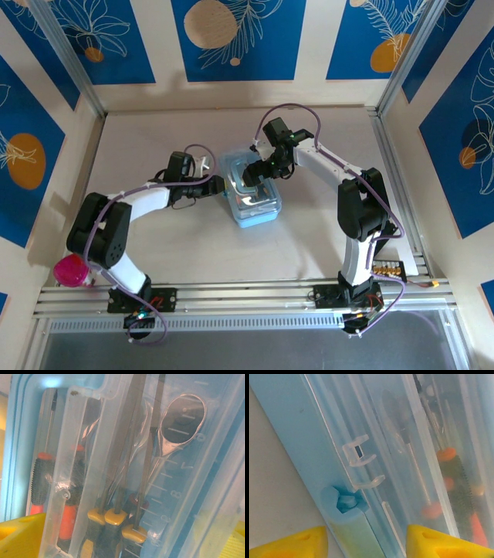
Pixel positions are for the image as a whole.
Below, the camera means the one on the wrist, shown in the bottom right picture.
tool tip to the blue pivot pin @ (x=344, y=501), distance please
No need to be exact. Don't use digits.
Nineteen millimetres
